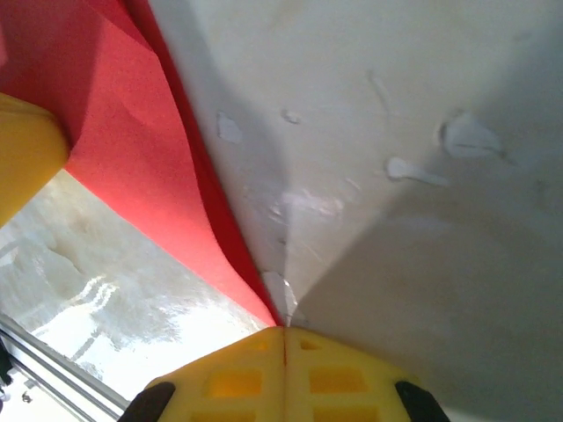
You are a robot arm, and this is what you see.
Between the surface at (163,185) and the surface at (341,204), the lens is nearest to the surface at (341,204).
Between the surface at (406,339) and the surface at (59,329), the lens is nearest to the surface at (406,339).
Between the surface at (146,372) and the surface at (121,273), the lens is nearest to the surface at (121,273).
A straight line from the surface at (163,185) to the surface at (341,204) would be 51mm long.
